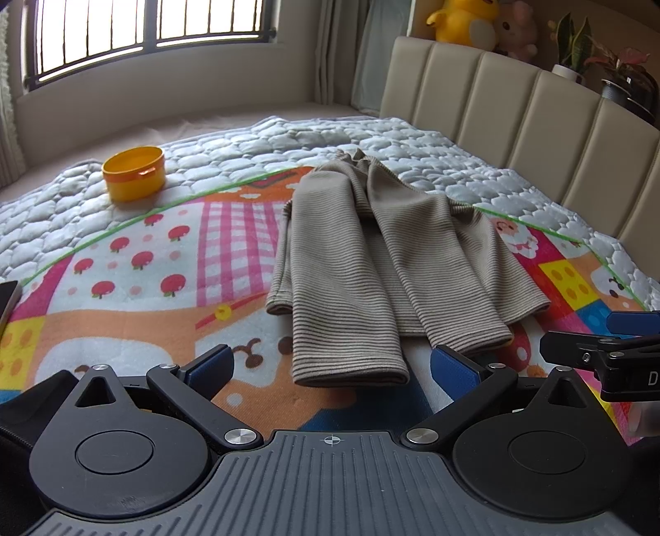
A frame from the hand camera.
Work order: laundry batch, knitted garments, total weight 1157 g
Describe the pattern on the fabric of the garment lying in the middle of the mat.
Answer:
fine ribbed stripes
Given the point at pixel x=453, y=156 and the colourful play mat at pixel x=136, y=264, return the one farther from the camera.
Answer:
The point at pixel x=453, y=156.
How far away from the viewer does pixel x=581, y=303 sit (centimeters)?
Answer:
34.5 cm.
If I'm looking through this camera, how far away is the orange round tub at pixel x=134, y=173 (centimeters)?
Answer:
40.1 cm.
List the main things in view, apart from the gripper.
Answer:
garment, colourful mat, bed, round container, headboard, window, plush toys, plants
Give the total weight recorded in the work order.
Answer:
1157 g
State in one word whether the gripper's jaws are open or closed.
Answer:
open
